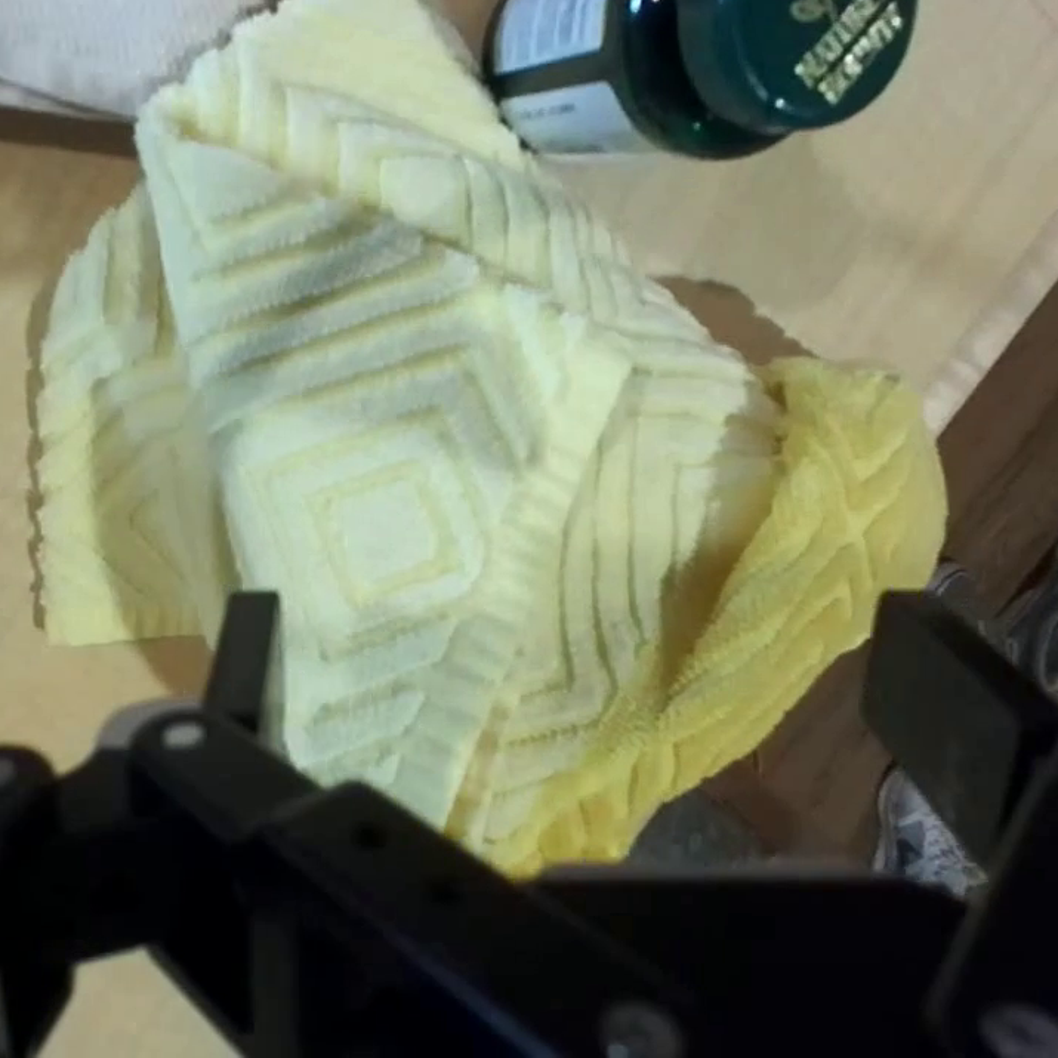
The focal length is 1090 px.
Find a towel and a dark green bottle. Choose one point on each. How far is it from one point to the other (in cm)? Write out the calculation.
Towel: pixel (395, 416), depth ≈ 21.5 cm
Dark green bottle: pixel (626, 71), depth ≈ 20.9 cm
Offset across the image ≈ 7.9 cm
Depth offset = 21.5 − 20.9 = 0.6 cm
Total distance = √(offset across the image² + depth offset²) = √(7.9² + 0.6²) = 7.9 cm
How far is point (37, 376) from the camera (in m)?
0.276
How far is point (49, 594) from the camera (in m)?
0.283
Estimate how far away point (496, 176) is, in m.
0.247
